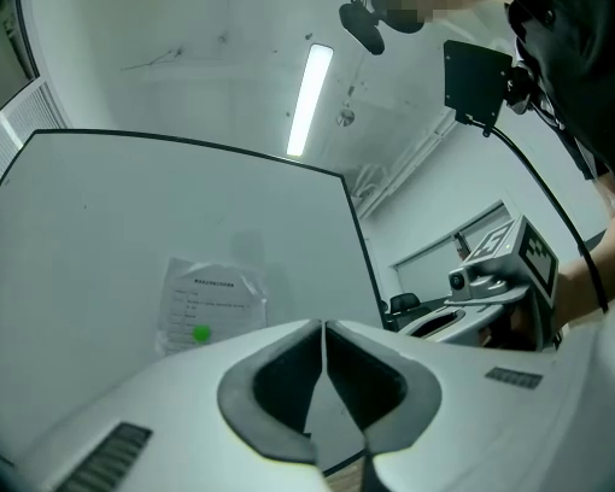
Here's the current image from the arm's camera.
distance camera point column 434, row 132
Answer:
About 1594 millimeters from the camera.
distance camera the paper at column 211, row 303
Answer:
About 318 millimeters from the camera.
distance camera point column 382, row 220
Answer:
About 3168 millimeters from the camera.
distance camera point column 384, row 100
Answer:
About 1816 millimeters from the camera.
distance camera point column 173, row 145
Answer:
About 400 millimeters from the camera.
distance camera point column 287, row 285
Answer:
About 399 millimeters from the camera.
